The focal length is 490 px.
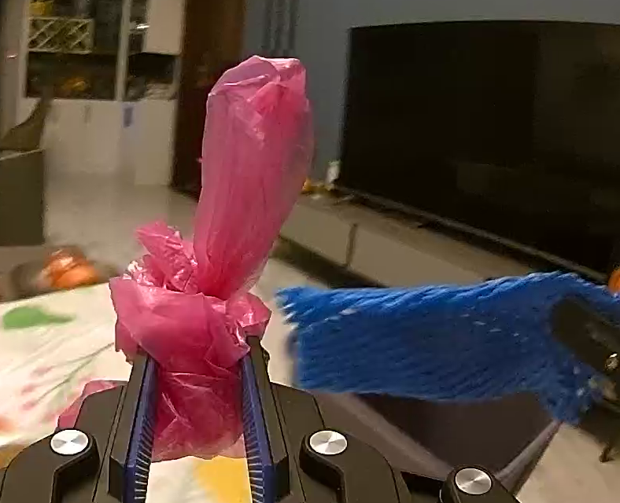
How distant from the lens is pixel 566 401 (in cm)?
19.0

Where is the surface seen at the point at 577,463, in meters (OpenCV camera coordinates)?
(0.782, 0.576, 1.098)

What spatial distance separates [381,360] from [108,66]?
15.989ft

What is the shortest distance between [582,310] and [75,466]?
0.18 meters

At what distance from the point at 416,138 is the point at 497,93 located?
0.43 m

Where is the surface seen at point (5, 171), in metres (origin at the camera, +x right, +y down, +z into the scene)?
(-1.227, -0.329, 1.652)

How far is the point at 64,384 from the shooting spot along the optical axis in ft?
1.09

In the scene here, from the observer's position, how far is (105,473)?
0.241 feet

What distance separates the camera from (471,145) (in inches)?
69.28

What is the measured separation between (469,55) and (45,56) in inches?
157.59

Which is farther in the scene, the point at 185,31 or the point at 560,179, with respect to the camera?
the point at 185,31

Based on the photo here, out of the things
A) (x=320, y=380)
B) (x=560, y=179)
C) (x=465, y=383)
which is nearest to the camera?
(x=465, y=383)

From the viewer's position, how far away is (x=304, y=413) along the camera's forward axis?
0.322 ft

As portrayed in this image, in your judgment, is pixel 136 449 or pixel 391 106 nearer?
pixel 136 449

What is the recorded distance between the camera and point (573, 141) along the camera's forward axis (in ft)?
4.70

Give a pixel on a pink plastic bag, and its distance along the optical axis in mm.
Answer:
(206,349), 118 mm

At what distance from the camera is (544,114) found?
4.933 ft

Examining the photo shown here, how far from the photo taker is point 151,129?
4201mm
